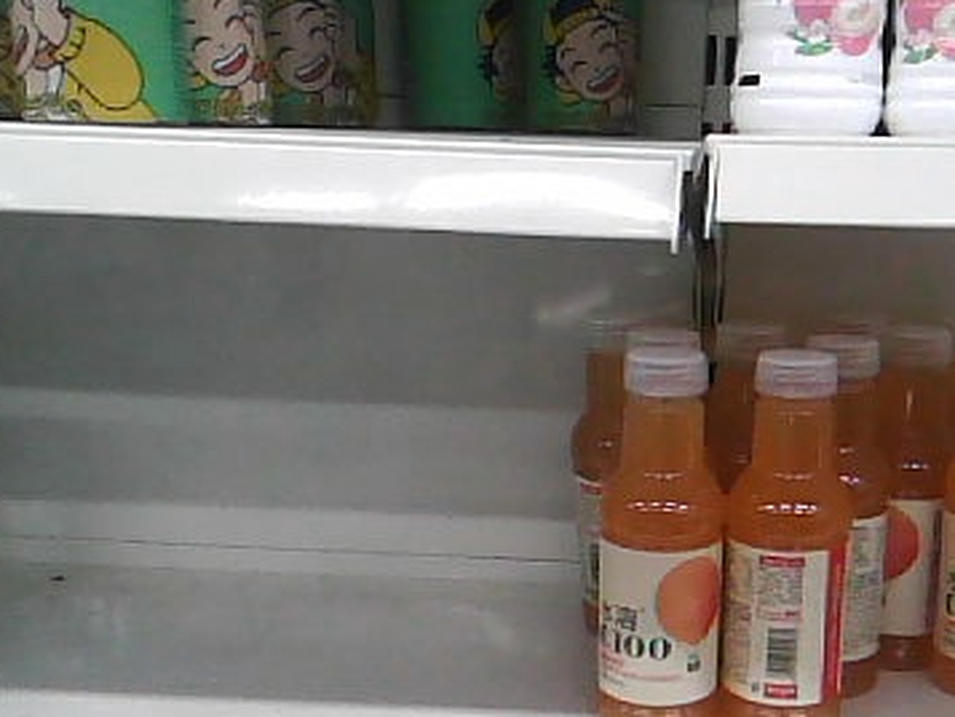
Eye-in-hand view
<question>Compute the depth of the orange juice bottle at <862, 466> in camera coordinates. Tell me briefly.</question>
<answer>Looks like 26.9 inches.</answer>
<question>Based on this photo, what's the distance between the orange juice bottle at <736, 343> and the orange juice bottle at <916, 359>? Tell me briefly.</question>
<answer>Roughly 4.1 inches in a straight line.</answer>
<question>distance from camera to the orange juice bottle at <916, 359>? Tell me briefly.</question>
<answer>Around 28.8 inches.</answer>
